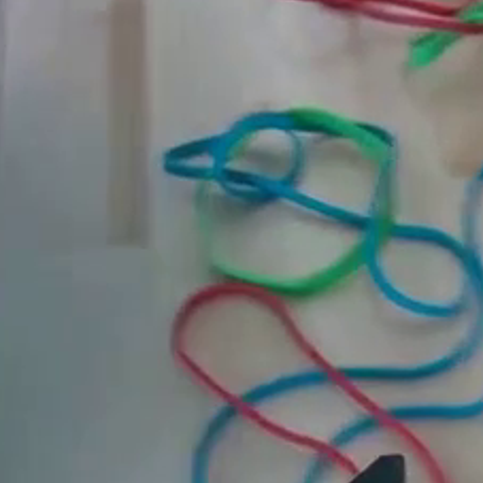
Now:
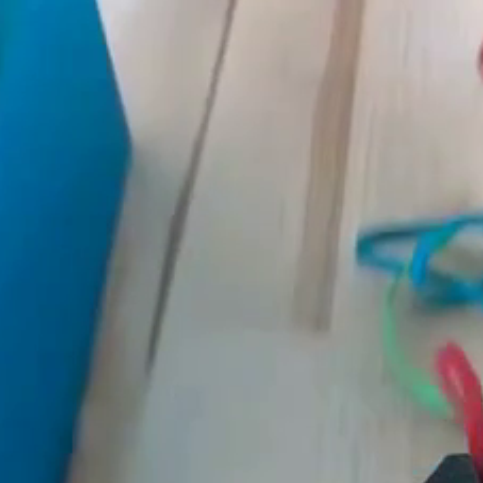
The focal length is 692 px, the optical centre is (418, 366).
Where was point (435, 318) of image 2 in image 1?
[244, 214]
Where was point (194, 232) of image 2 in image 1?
[2, 170]
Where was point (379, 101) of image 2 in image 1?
[169, 29]
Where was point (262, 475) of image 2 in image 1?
[101, 372]
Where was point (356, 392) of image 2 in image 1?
[180, 288]
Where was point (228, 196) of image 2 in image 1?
[31, 133]
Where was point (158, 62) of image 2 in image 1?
out of view
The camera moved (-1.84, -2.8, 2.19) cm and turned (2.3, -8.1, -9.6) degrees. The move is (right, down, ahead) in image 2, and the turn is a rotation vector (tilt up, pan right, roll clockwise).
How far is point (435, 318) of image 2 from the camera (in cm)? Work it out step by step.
Same point in image 1: (244, 214)
Lens distortion: small
Corrected for the turn = (244, 214) rotated by (-2.3, 8.1, 9.6) degrees = (370, 228)
Parallax in y = 228 − 318 = -90 px
Pixels from centre = 228 − 366 = -138 px
Depth = (focal length × move down − pixels from centre × move ahead) ÷ parallax = (692 × (-2.8) − (-138) × 2.19) ÷ (-90) = (-1937.6 − (-302.22)) ÷ (-90) = -1635.38 ÷ (-90) = 18.2 cm
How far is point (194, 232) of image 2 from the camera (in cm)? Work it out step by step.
Same point in image 1: (2, 170)
Lens distortion: too large to triangulate
Depth by eye ≈ 19.1 cm
